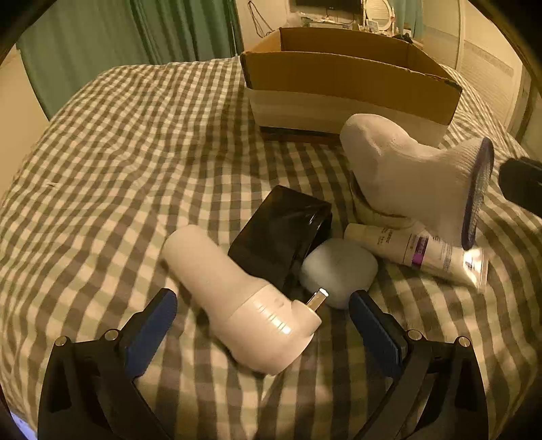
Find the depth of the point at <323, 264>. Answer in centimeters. 12.9 cm.
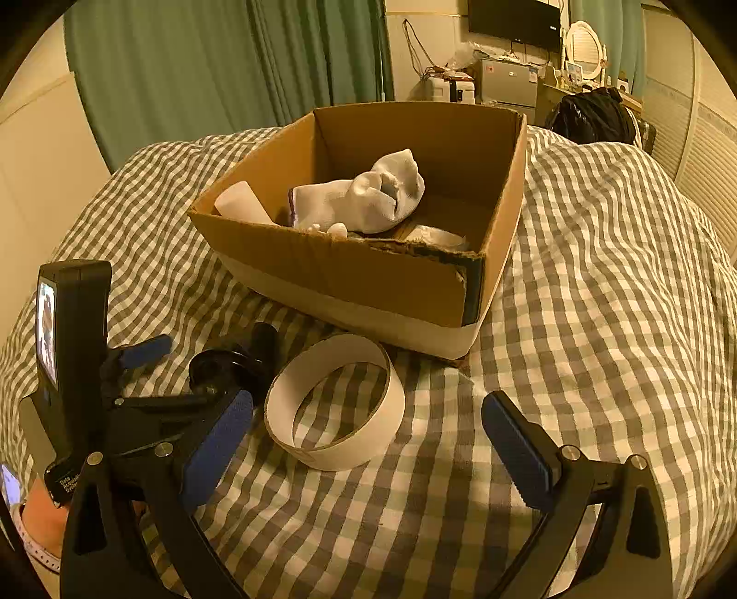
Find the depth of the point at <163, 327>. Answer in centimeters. 23.6 cm.
